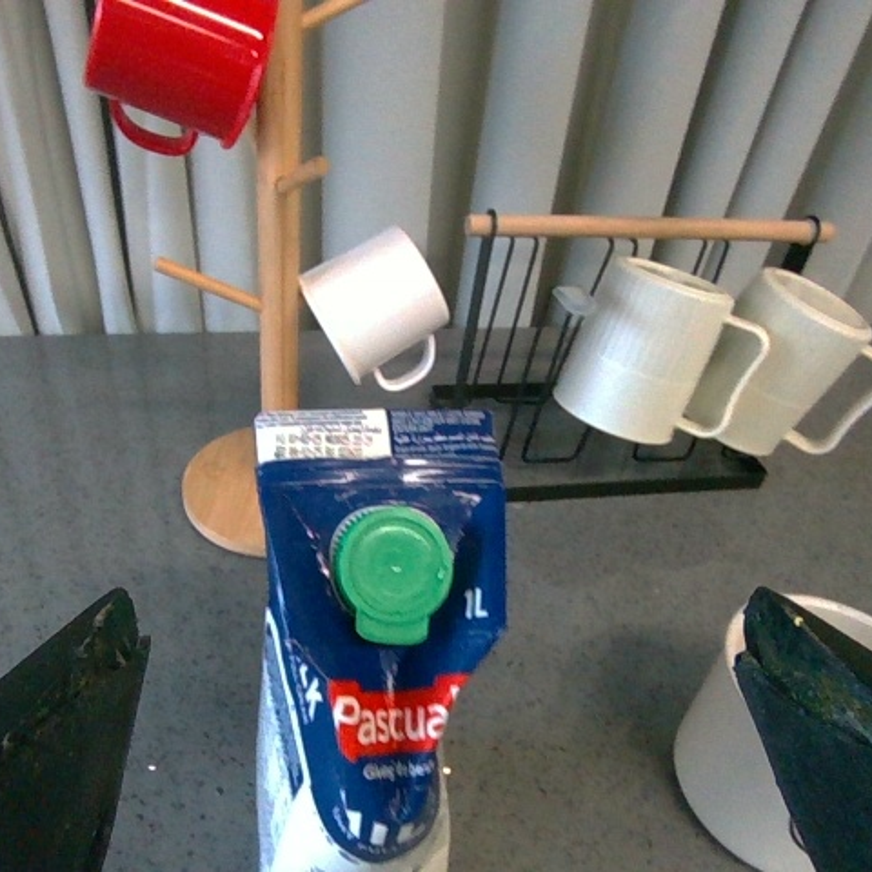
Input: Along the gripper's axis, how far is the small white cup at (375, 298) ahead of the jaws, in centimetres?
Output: 30.9 centimeters
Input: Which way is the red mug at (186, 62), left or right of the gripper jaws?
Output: left
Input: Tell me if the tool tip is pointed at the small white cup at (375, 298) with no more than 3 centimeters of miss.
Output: no
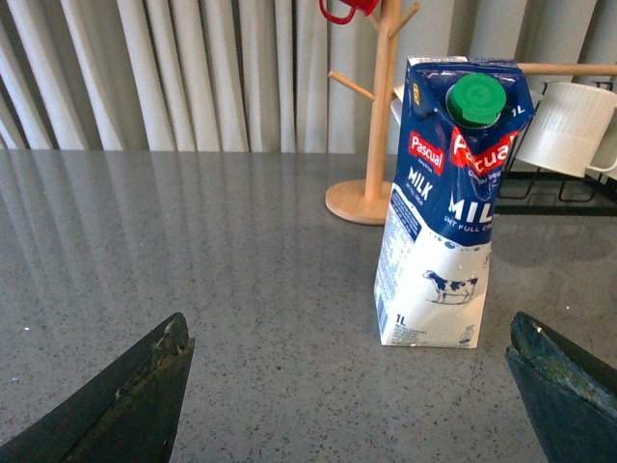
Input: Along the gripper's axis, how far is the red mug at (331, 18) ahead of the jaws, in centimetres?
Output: 41.2 centimeters
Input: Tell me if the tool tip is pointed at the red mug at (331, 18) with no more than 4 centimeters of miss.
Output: no
